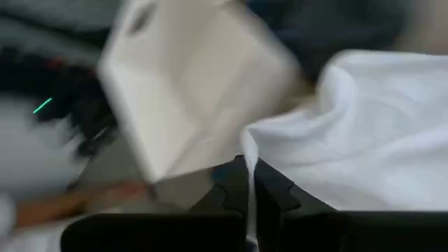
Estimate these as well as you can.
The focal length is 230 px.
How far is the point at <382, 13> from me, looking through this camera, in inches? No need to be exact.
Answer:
~12 in
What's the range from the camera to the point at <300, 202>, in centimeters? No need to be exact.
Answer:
~6 cm
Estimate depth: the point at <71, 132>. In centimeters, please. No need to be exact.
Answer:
~66 cm
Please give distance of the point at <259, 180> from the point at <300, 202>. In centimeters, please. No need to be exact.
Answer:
~2 cm
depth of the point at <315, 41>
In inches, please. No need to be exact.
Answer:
~14 in
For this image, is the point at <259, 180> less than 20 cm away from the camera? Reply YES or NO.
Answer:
YES
